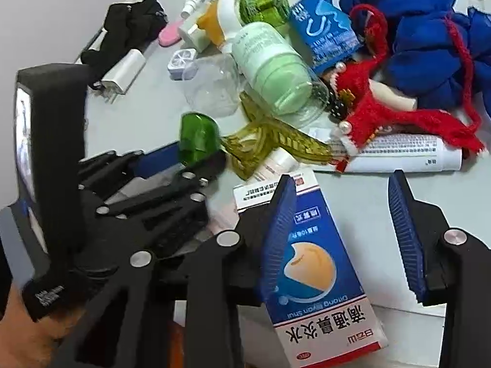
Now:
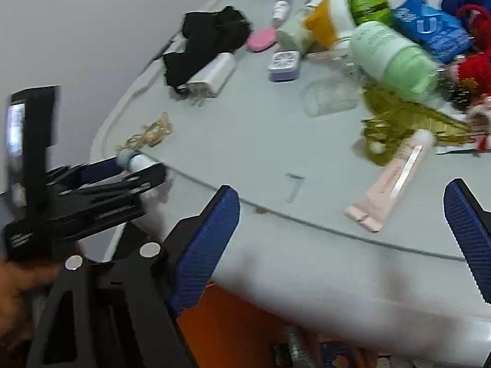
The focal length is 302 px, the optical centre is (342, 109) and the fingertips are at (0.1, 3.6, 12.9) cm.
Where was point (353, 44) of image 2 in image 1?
[234, 48]
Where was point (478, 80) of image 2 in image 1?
[355, 93]
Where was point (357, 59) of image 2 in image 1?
[237, 64]
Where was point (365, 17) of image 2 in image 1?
[253, 17]
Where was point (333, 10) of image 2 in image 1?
[221, 11]
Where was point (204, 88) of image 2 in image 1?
[114, 86]
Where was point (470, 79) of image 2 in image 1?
[347, 91]
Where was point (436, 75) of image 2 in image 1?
[306, 87]
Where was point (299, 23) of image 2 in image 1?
[195, 21]
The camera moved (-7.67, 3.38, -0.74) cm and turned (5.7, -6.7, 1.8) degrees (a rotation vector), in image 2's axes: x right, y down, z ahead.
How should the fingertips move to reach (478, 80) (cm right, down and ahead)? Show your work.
In image 1: (355, 93)
Lens distortion: too large to triangulate
Depth ≈ 23.3 cm
Right of the camera ≈ 11.4 cm
Down from the camera ≈ -2.4 cm
From the fingertips = (right, down, depth) - fingertips = (11.4, -2.4, 23.3) - (0.1, 3.6, 12.9) = (11.3, -6.0, 10.4) cm
If I closed now, would that point be between the fingertips? no
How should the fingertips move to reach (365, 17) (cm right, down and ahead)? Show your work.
In image 1: (253, 17)
Lens distortion: too large to triangulate
Depth ≈ 28.4 cm
Right of the camera ≈ 2.3 cm
Down from the camera ≈ -8.9 cm
From the fingertips = (right, down, depth) - fingertips = (2.3, -8.9, 28.4) - (0.1, 3.6, 12.9) = (2.2, -12.5, 15.5) cm
If I closed now, would that point be between the fingertips? no
